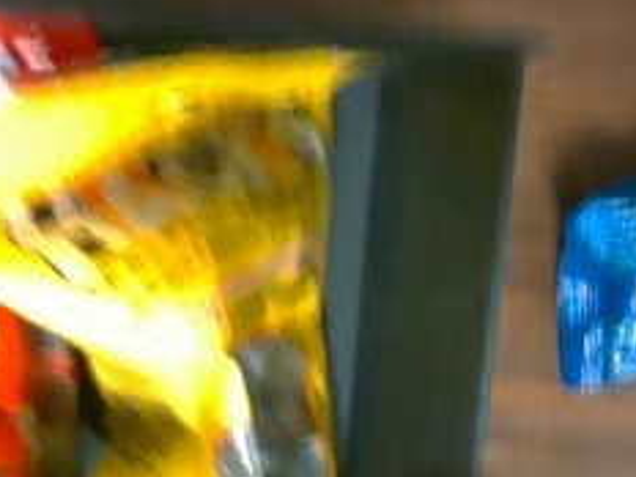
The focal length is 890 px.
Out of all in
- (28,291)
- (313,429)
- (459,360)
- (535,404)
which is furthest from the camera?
(535,404)

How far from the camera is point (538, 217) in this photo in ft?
0.850

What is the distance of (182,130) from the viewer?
0.180 metres

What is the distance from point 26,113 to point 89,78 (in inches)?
0.59

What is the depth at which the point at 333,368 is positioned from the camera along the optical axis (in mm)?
239

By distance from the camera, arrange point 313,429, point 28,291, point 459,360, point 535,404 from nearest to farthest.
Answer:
point 28,291 → point 459,360 → point 313,429 → point 535,404

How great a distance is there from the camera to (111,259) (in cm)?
16.9

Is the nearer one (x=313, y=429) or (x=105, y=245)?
(x=105, y=245)

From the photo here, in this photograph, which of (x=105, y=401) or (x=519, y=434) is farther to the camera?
(x=519, y=434)

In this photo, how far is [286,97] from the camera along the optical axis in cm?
19.4

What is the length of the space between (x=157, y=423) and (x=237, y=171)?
0.054 meters

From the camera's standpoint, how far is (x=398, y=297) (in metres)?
0.217

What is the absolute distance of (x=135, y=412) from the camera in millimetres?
178

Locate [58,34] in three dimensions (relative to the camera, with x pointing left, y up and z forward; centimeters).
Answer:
(5.3, 4.2, 17.5)

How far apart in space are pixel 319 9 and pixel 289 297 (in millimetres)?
81

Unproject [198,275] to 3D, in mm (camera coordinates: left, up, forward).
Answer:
(24, -7, 175)

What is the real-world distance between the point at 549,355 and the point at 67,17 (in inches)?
6.60

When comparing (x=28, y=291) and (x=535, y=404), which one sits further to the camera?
(x=535, y=404)

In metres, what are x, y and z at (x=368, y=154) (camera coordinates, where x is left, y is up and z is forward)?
(-0.013, 0.022, 0.236)

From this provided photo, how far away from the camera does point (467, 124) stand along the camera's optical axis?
0.188 meters

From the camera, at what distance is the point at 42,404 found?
0.597 feet

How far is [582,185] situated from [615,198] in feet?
0.083

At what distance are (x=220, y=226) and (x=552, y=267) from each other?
0.119 metres
